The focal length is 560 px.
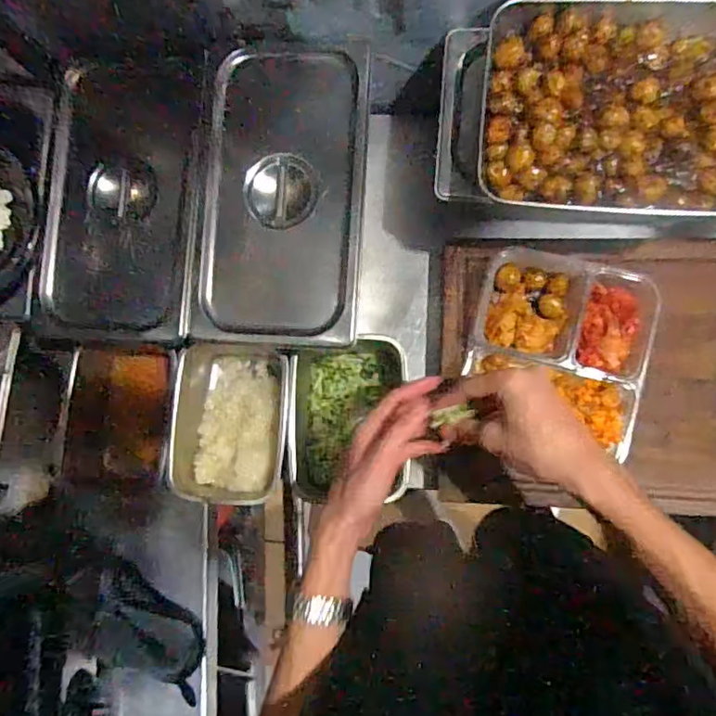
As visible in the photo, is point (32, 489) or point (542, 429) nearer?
point (542, 429)

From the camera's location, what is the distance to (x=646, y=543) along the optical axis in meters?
0.381

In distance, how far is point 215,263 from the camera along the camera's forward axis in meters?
0.584

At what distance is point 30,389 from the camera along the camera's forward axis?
0.630 metres

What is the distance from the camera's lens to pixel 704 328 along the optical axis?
65.7 cm

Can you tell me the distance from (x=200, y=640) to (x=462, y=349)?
0.488m

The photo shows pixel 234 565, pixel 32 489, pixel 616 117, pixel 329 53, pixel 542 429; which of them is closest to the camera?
pixel 542 429

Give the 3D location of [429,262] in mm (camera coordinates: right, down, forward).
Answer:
(90, -121, 701)

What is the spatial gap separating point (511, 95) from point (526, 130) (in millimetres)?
41

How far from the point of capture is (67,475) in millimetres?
675

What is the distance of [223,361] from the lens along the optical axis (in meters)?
0.720

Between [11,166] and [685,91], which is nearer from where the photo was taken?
[685,91]

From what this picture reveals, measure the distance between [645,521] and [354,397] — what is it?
36.7 centimetres

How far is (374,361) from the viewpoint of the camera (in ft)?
2.278

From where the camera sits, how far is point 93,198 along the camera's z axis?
614 mm

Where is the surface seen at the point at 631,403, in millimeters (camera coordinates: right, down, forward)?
(289, 49, 591)

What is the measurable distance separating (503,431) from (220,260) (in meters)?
0.335

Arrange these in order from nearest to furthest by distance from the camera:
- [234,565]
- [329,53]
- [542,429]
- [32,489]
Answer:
[542,429] < [329,53] < [32,489] < [234,565]

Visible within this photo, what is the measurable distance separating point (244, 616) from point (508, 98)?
669 mm

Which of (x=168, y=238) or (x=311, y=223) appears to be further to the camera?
(x=168, y=238)

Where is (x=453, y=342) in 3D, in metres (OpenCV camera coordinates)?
(0.111, -0.018, 0.644)

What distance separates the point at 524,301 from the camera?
2.048 feet

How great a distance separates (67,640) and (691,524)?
2.482ft
